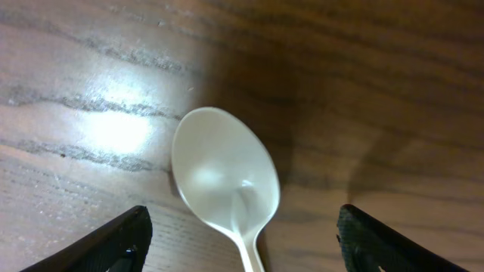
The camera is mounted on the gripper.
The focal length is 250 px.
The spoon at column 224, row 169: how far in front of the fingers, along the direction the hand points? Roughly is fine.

10 millimeters

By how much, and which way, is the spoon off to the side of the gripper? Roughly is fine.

left 6 millimeters

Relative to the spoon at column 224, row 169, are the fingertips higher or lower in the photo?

lower

